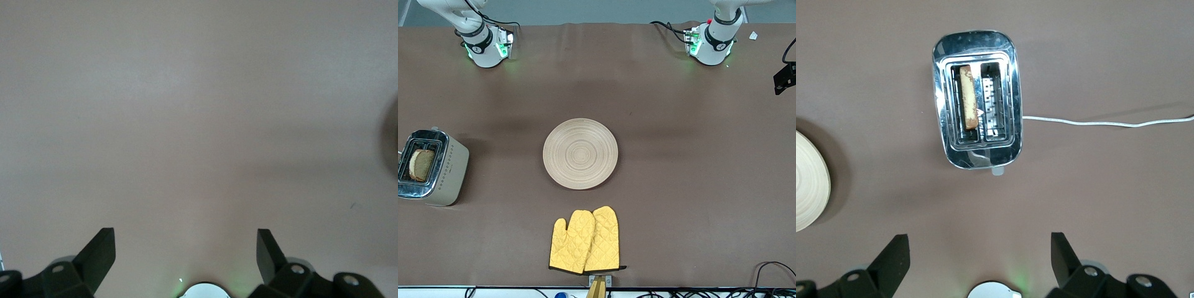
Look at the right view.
What move in the plane normal to the approach direction makes the tool tip face the bread located at column 969, row 97 head-on (centimetres)? Number only. Positive means left and down. [3.4, -12.1]
For alignment with the toaster located at column 977, row 152, what lateral step should the arm take (centimetres)? Number only. Use signs: + is left. 2.3
Along the gripper's forward direction, how far do the fingertips have left to the bread located at column 969, row 97 (centimetres)? Number only. 28.3
What's the z-distance of the toaster located at column 977, row 152 from the camera (centimetres)? Number only. 45.2
In image space from the wrist cam, does the gripper go up or down toward the toaster located at column 977, row 152? up
